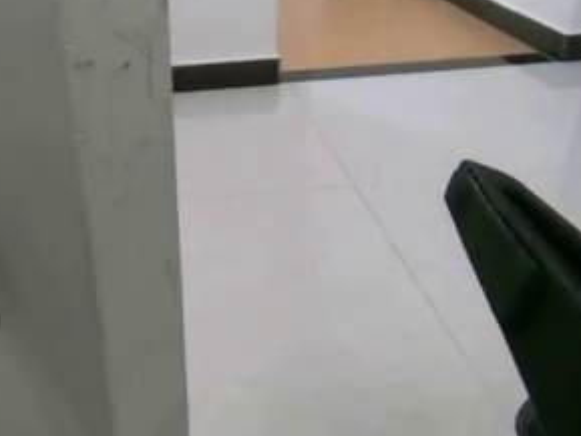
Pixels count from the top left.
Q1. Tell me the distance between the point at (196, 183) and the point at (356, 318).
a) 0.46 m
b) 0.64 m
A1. a

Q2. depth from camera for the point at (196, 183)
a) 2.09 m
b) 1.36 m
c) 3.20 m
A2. b

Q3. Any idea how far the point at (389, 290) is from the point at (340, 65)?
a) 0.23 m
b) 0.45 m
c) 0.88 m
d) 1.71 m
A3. c

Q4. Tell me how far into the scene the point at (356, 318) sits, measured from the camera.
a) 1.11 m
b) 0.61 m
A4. a

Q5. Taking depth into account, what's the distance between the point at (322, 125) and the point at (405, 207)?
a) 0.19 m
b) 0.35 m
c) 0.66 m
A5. b

